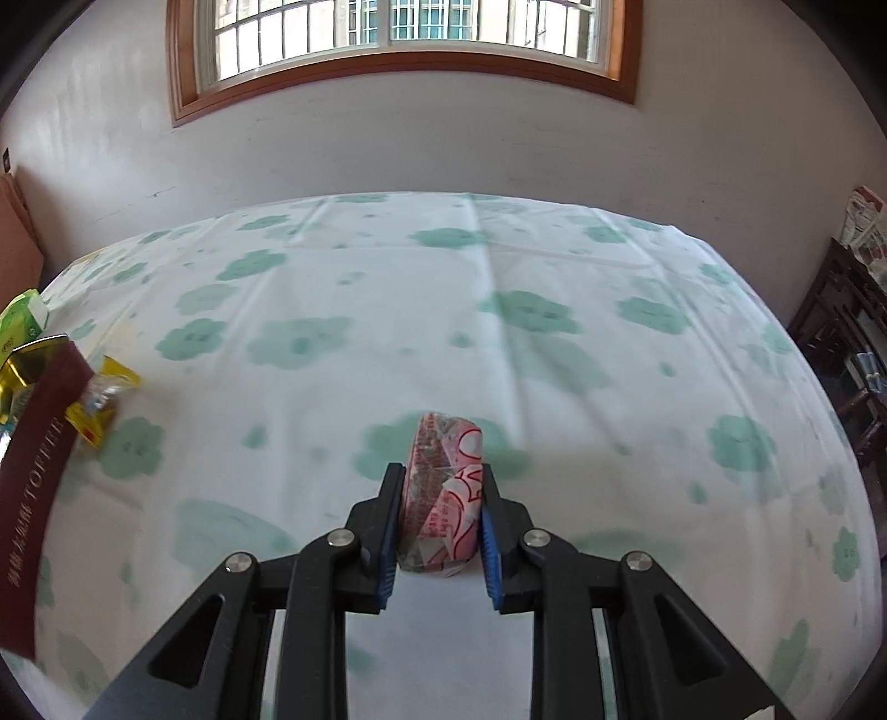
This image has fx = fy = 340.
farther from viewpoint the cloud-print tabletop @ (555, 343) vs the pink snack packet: The cloud-print tabletop.
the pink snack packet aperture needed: 23 mm.
